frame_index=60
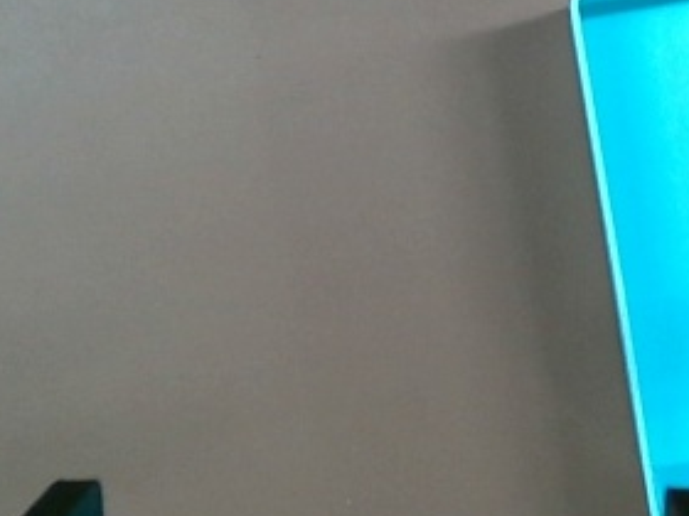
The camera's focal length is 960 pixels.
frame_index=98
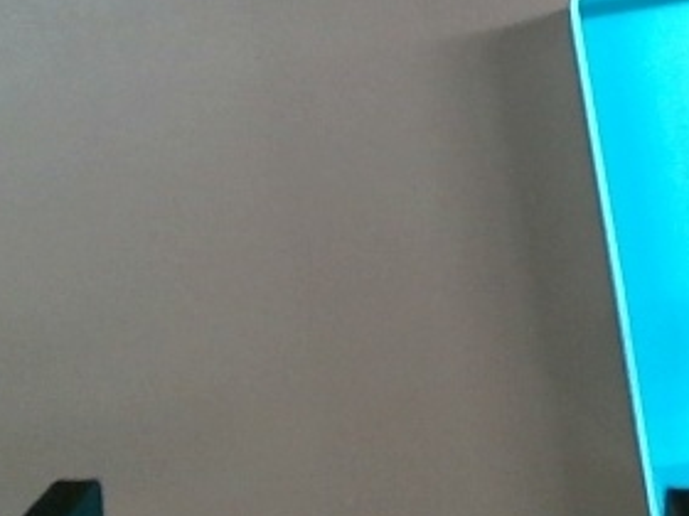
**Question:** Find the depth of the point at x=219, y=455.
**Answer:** 638 millimeters

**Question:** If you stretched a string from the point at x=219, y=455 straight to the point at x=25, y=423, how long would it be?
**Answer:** 127 millimeters

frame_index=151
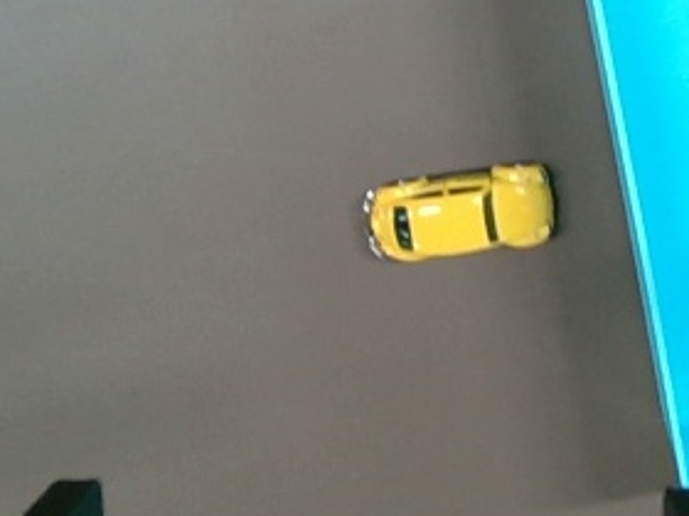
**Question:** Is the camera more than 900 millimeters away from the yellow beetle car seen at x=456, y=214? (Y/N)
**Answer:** N

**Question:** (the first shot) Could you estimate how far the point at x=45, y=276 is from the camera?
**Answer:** 626 millimeters

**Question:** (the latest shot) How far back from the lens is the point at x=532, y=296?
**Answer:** 567 millimeters

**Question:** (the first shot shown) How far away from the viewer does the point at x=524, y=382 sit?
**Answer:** 600 millimeters

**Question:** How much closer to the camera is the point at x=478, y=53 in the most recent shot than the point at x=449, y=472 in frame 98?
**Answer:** 92 millimeters

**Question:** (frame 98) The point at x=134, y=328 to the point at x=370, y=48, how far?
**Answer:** 232 millimeters

